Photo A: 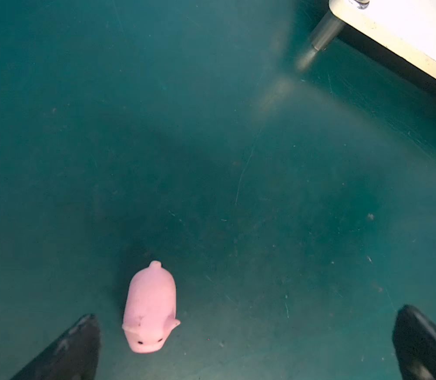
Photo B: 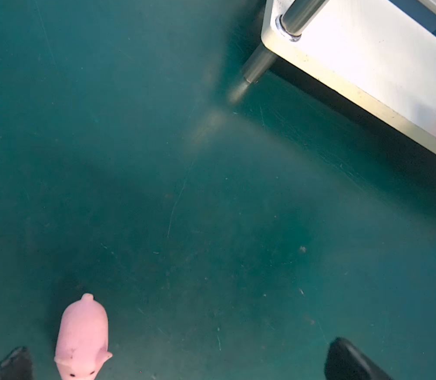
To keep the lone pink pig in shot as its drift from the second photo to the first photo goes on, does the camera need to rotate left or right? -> right
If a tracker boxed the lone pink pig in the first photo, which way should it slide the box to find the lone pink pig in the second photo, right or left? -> left
